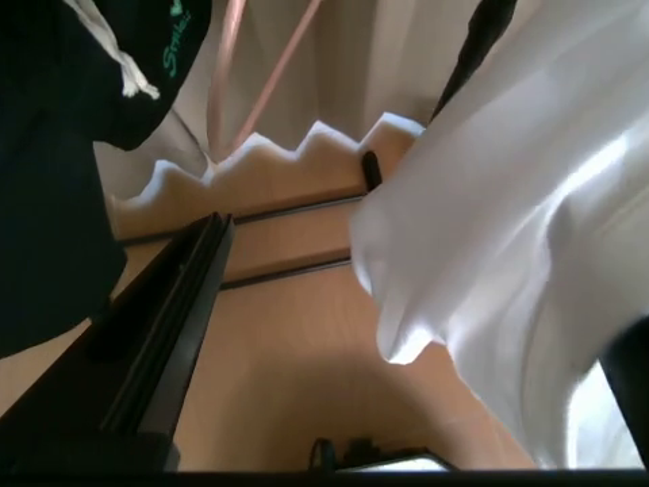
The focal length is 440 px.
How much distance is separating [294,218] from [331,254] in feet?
0.471

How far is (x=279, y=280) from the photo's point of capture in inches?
45.88

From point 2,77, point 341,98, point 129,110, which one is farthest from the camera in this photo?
point 341,98

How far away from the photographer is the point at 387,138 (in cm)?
126.2

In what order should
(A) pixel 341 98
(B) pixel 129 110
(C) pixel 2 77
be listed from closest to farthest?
(C) pixel 2 77 → (B) pixel 129 110 → (A) pixel 341 98

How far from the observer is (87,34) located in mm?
348

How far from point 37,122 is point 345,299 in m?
0.897

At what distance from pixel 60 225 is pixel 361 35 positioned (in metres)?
0.617

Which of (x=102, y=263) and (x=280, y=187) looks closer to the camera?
(x=102, y=263)

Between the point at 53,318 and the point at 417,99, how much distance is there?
3.155ft

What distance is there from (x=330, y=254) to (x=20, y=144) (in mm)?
895

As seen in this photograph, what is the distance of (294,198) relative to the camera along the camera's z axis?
1.218 m

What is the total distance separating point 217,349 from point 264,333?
0.122 m

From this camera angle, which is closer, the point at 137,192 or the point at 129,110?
the point at 129,110

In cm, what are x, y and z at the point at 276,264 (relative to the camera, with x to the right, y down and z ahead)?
(-12.4, 5.5, 117.3)

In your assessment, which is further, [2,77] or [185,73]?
[185,73]

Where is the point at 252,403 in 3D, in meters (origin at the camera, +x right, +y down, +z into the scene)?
(-0.175, 0.392, 1.093)

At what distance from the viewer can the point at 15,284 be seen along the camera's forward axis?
404mm

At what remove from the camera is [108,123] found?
18.94 inches

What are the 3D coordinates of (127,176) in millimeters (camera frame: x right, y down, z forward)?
(-470, -161, 1096)

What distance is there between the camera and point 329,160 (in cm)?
125.0

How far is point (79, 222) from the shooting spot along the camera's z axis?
453mm

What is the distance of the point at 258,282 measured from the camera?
45.78 inches
